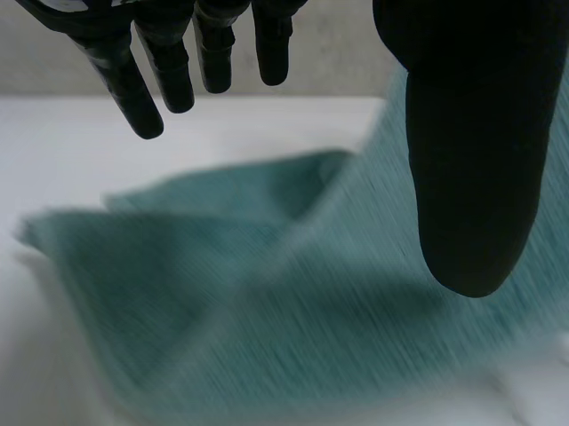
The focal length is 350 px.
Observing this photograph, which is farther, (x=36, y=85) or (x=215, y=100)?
(x=215, y=100)

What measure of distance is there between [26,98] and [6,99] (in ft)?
0.084

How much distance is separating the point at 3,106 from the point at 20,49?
0.092 m

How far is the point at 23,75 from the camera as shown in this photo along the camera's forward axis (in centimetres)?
52.9

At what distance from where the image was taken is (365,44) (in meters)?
0.882

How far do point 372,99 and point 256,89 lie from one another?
360mm

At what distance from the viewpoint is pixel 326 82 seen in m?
0.867

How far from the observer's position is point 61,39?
53.6cm

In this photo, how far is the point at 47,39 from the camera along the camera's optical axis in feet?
1.726

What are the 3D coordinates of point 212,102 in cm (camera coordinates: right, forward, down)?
(-14.2, 67.5, -22.1)

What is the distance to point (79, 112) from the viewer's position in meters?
0.523

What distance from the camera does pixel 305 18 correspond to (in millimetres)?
753

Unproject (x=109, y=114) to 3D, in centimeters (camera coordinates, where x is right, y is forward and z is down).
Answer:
(-27.0, 53.2, -15.6)

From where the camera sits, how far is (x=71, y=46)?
545 mm

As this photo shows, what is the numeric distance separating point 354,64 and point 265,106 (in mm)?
321
